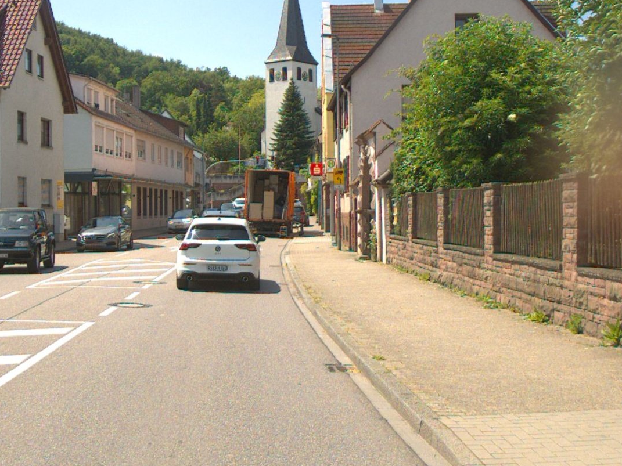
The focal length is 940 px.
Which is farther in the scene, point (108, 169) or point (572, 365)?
point (108, 169)

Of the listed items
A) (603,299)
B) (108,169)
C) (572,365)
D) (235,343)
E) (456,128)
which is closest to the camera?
(572,365)

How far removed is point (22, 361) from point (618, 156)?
6978 mm

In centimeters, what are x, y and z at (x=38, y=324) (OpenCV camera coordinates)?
(-374, 120, 1266)

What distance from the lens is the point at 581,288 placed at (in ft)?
37.4

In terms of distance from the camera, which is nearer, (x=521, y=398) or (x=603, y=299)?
(x=521, y=398)

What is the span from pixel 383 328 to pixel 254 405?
4.86 metres

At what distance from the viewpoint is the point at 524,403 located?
7538 millimetres

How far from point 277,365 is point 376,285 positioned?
951 cm

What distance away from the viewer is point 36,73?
44.6 m

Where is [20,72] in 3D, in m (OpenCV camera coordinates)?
(-13.46, -7.09, 42.35)

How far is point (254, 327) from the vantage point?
42.9 ft

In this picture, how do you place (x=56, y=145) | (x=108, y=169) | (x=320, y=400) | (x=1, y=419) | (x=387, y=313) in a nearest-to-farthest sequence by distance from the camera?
1. (x=1, y=419)
2. (x=320, y=400)
3. (x=387, y=313)
4. (x=56, y=145)
5. (x=108, y=169)

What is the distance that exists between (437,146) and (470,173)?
134 inches

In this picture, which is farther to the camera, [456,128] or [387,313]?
[456,128]

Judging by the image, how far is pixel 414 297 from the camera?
16.2 m

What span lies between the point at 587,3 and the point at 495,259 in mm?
4790

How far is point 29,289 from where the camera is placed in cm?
1886

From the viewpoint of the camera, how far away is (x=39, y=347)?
10.5 meters

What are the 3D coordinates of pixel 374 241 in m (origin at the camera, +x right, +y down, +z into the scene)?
(1.96, 0.23, 29.26)

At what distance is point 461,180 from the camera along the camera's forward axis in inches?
804

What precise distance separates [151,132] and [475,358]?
62.9m

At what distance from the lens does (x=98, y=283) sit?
20.2 metres
